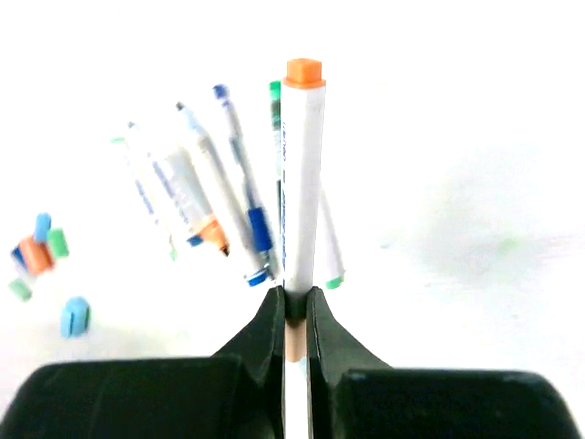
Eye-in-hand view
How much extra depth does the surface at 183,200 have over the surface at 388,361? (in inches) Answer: 1.4 inches
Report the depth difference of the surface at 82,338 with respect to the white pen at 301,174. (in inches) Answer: 11.3 inches
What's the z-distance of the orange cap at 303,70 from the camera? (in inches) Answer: 3.7 inches
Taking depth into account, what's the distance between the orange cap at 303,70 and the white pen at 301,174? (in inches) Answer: 1.2 inches
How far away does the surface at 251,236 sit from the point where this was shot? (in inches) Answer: 9.7 inches
